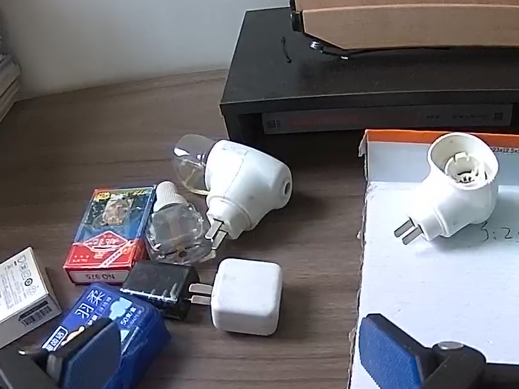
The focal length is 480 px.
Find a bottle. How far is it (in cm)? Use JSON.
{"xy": [177, 230], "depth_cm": 33.4}
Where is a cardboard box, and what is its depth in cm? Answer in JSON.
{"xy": [11, 299], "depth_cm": 31.5}
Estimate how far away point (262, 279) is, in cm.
28.7
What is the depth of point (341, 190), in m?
0.368
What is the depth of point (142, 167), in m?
0.439
